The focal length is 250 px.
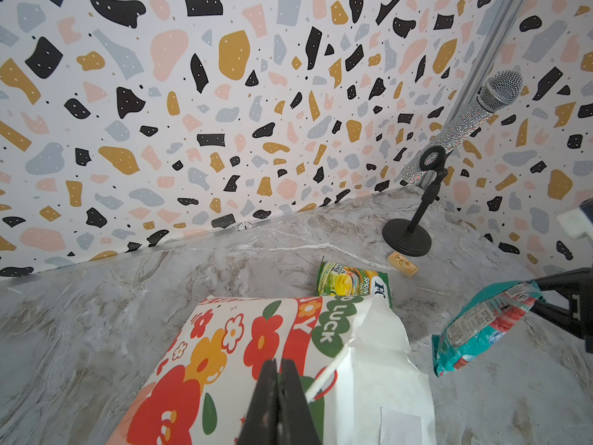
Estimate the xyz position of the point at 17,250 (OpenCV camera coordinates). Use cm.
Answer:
(-50.6, 4.7, 41.8)

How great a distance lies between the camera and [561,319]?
0.988ft

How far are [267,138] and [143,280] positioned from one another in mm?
362

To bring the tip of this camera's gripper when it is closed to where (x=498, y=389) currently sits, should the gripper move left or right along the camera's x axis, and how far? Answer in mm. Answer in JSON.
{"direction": "right", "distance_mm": 327}

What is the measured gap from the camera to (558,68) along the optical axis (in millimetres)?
574

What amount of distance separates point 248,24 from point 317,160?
298 mm

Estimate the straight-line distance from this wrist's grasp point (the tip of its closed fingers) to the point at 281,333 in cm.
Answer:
5.3

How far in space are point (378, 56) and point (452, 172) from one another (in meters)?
0.435

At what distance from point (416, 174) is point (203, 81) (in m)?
0.452

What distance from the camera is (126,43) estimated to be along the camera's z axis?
343mm

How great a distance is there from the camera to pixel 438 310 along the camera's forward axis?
0.495 metres

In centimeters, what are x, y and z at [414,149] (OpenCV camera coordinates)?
(34.6, -19.9, 77.0)

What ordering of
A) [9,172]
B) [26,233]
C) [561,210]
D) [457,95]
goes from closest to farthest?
1. [9,172]
2. [26,233]
3. [561,210]
4. [457,95]

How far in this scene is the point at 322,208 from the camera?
2.280ft

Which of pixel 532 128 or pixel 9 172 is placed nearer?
pixel 9 172

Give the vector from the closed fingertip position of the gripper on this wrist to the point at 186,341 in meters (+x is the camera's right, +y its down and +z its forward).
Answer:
(-0.085, 0.036, 0.104)

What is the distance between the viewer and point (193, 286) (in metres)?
0.465

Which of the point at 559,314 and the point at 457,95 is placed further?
the point at 457,95

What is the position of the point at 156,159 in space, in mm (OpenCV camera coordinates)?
(-258, -107, 448)

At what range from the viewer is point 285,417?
0.065 meters

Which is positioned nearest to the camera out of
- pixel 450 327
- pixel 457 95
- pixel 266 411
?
pixel 266 411

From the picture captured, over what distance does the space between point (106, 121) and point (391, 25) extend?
542mm

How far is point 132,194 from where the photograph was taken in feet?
1.518

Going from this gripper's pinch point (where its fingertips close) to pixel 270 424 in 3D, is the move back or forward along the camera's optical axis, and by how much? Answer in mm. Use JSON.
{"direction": "back", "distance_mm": 28}

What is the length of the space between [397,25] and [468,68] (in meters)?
0.279

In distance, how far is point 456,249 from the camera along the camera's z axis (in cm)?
63.2
